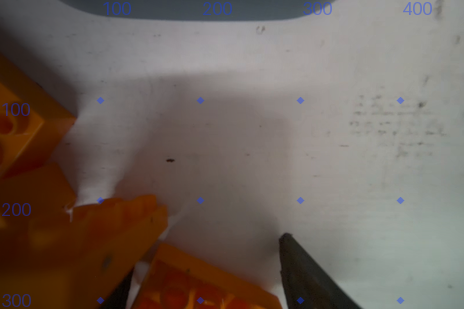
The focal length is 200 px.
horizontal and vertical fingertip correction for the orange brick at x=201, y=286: left 3 mm / down 11 mm
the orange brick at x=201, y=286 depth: 89 mm
